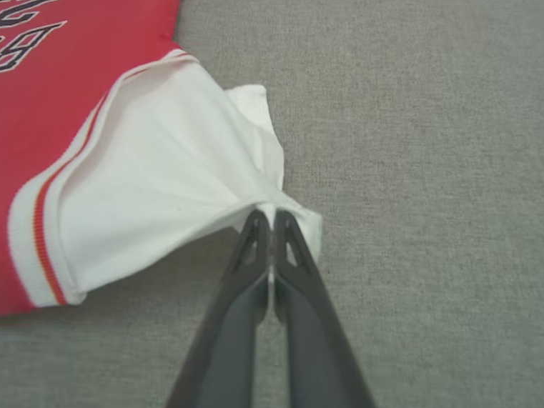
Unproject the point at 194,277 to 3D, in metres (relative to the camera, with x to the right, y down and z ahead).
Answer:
(-0.034, 0.032, 0.153)

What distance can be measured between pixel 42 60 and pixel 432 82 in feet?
0.773

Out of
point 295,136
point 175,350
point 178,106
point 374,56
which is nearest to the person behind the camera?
point 175,350

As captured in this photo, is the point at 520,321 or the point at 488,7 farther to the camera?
the point at 488,7

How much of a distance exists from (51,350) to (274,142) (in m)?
0.133

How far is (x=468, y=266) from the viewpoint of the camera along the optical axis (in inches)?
6.07

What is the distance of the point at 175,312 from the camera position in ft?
0.483

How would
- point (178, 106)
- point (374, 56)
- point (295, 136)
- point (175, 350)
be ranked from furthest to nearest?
1. point (374, 56)
2. point (295, 136)
3. point (178, 106)
4. point (175, 350)

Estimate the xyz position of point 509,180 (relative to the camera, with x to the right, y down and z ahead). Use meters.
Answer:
(0.116, -0.012, 0.173)

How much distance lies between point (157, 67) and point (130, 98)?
0.025 meters

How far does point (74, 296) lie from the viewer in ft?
0.434

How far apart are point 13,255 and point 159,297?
0.058 metres

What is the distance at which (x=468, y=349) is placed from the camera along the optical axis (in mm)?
141

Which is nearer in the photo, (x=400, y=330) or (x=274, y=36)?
(x=400, y=330)

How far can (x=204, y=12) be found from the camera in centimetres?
24.2

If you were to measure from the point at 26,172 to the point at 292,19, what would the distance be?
0.187m

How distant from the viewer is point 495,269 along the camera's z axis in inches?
6.05

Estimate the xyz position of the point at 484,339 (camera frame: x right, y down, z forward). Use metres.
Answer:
(0.084, 0.054, 0.142)

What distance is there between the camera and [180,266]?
0.511ft

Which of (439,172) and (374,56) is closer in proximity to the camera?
(439,172)

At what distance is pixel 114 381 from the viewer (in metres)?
0.137

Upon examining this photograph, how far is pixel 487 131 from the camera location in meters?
0.186

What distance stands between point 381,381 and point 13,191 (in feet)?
0.541
